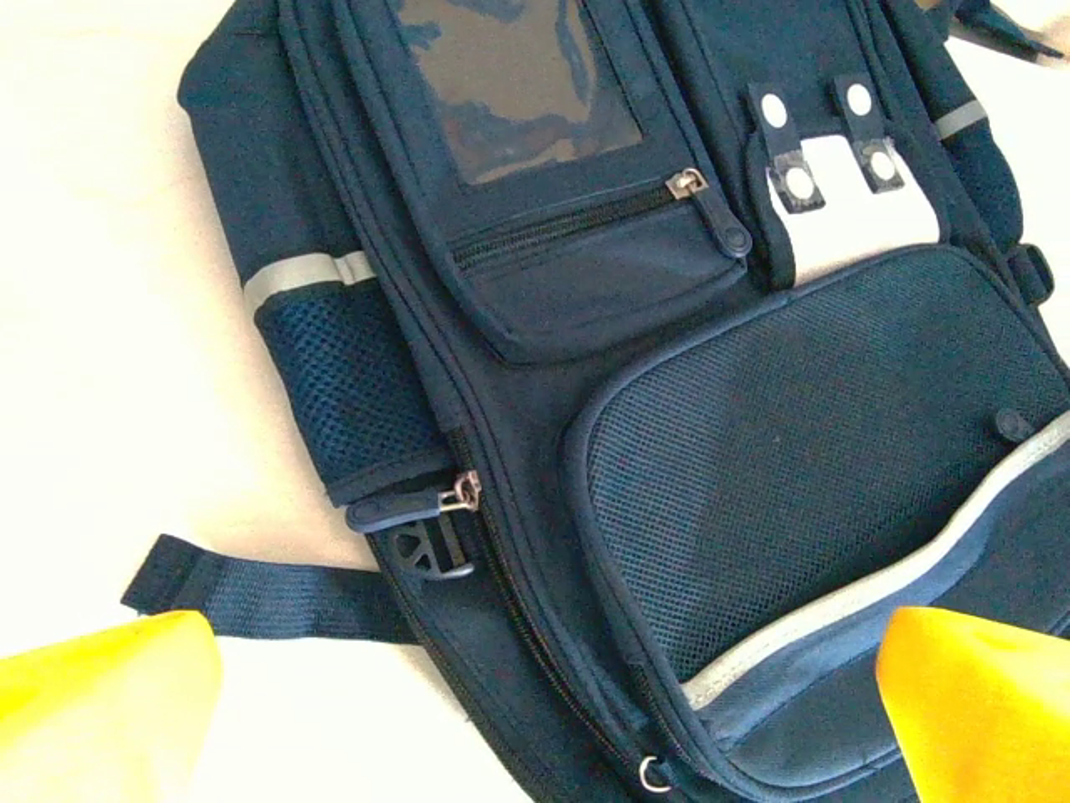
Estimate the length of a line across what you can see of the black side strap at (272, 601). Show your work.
Real size ≈ 2.5 cm
Opposite edges: (266, 638), (279, 564)
Apparent size = sqrt((279 - 266)^2 + (638 - 564)^2) = 75 px
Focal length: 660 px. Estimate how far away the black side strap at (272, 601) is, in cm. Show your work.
Distance from the camera = focal length * real size / apparent size = 660 * 2.5 / 75 = 22.0 cm
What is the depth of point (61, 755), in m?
0.066
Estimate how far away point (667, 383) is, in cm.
22.8
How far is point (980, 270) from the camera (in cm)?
29.7
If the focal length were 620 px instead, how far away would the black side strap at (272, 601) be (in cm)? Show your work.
Distance from the camera = focal length * real size / apparent size = 620 * 2.5 / 75 = 20.7 cm
